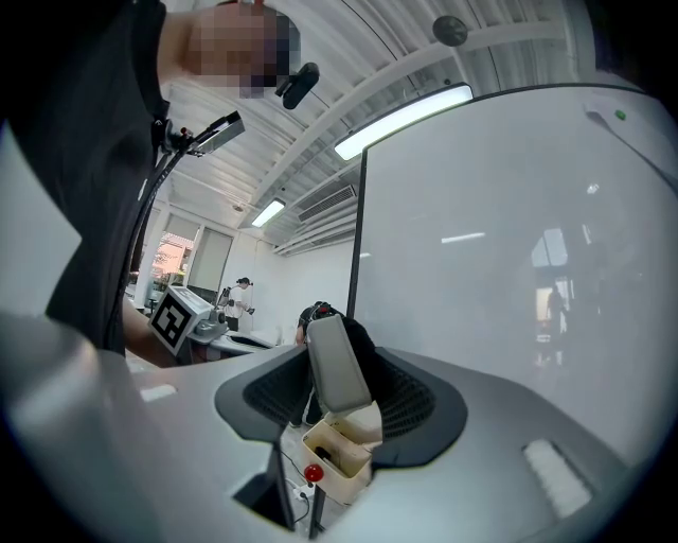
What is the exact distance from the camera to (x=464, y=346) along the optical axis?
0.595 ft

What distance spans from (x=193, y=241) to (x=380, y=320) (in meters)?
5.207

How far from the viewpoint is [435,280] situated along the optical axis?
0.237m

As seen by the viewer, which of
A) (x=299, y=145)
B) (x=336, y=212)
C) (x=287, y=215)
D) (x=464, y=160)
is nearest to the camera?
(x=464, y=160)

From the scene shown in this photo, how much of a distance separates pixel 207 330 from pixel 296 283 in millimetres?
4263

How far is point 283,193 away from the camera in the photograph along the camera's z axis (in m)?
2.626

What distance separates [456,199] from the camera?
0.786ft

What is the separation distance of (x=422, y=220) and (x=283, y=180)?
2650mm

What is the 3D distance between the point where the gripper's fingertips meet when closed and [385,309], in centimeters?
20.2

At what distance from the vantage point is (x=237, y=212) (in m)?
3.449

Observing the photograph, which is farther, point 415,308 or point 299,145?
point 299,145

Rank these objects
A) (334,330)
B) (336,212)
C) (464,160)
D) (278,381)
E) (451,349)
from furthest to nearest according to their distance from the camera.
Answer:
(336,212) > (464,160) > (451,349) > (334,330) > (278,381)

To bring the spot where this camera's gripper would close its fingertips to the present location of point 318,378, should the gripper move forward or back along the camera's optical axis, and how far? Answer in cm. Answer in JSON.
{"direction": "back", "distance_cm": 3.0}

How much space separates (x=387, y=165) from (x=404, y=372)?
460 millimetres

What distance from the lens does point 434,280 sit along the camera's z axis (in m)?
0.238

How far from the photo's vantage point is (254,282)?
4325 mm

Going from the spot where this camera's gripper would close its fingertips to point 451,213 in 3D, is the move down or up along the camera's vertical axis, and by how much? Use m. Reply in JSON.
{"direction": "up", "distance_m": 0.149}

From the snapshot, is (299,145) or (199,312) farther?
(299,145)

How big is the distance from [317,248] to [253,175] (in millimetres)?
2253

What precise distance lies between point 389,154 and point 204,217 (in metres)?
4.989

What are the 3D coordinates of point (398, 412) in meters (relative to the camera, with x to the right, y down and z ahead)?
(0.030, 0.074, 0.062)

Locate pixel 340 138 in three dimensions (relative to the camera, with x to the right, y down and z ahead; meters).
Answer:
(0.004, -1.468, 1.522)

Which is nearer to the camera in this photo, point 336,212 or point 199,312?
point 199,312

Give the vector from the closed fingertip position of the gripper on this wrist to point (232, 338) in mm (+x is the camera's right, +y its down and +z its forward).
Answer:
(-159, 57, 101)

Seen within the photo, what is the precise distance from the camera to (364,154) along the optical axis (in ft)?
1.512

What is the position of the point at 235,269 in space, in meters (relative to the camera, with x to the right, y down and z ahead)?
(-2.942, 0.058, 4.033)

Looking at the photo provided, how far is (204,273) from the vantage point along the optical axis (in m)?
3.595
